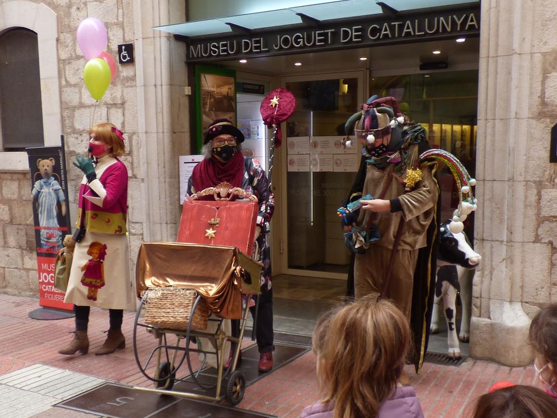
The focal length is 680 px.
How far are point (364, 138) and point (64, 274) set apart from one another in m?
3.09

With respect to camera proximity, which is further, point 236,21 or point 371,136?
point 236,21

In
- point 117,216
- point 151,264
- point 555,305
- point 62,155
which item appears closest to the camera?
point 555,305

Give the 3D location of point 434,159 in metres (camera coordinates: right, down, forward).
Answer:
(1.16, -0.36, 5.18)

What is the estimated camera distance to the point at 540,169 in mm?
5522

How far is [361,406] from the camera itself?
168 centimetres

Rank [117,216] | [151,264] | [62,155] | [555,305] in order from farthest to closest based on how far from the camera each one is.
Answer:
1. [62,155]
2. [117,216]
3. [151,264]
4. [555,305]

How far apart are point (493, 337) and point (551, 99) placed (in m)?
1.95

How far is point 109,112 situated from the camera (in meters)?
7.91

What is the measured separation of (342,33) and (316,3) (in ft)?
1.21

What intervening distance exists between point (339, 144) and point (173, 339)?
3.35m

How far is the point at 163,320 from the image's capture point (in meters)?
4.55

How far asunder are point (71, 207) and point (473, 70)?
485 centimetres

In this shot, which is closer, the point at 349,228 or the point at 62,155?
the point at 349,228

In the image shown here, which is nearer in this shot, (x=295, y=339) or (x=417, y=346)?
(x=417, y=346)

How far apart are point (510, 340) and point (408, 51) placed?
11.5ft

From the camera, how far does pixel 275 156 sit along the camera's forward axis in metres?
9.40

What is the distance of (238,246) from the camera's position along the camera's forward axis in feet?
16.5

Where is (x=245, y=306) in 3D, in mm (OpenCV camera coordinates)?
(-251, 727, 5042)

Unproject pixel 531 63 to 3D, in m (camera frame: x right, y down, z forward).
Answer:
(1.97, -1.13, 5.50)

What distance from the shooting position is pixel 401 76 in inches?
311

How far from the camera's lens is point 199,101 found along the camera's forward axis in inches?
314

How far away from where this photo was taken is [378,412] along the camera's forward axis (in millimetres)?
1713
